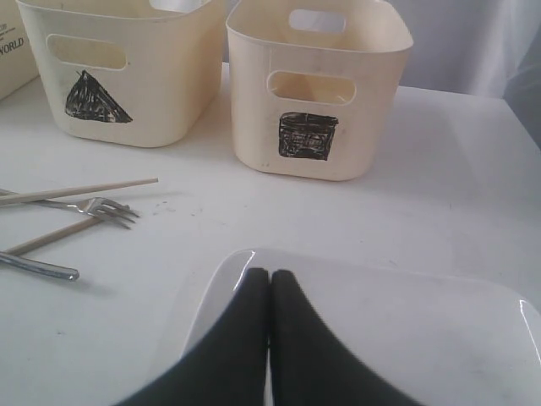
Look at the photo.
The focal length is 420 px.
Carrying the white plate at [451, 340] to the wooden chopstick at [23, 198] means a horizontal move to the left in the frame.
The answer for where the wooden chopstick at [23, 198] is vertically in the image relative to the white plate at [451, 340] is up.
